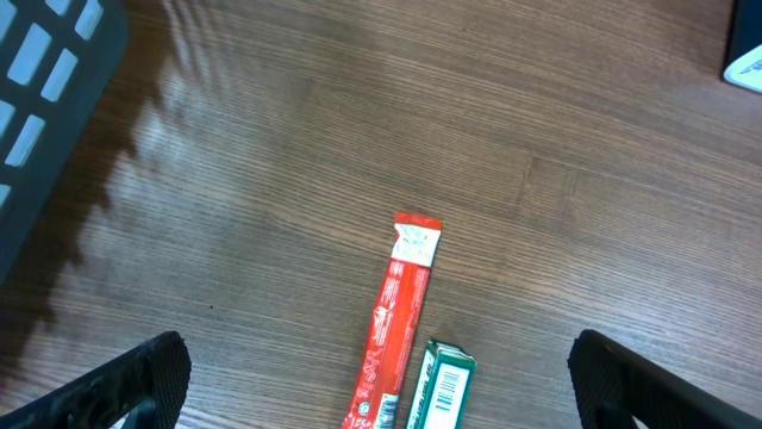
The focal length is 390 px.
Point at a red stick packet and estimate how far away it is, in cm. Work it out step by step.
Position in the image: (419, 230)
Endpoints: (371, 319), (414, 330)
Size in pixels = √((414 − 371)² + (330 − 319)²) = 44 px
Real size ≈ 2.8 cm
Depth = focal length × real size ÷ size in pixels = 390 × 2.8 ÷ 44 = 24.8 cm
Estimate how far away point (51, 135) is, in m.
0.218
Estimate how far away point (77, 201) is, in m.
0.236
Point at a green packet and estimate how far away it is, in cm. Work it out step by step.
Position in the image: (448, 365)
Endpoints: (418, 383), (467, 395)
Size in pixels = √((467 − 418)² + (395 − 383)²) = 50 px
Real size ≈ 2.9 cm
Depth = focal length × real size ÷ size in pixels = 390 × 2.9 ÷ 50 = 22.6 cm
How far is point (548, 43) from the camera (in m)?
0.288
